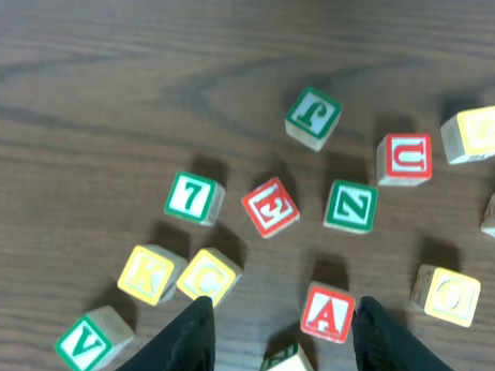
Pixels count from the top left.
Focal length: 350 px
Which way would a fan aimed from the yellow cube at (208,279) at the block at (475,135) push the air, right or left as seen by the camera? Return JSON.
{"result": "right"}
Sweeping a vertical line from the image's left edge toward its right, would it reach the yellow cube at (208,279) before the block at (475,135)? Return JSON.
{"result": "yes"}
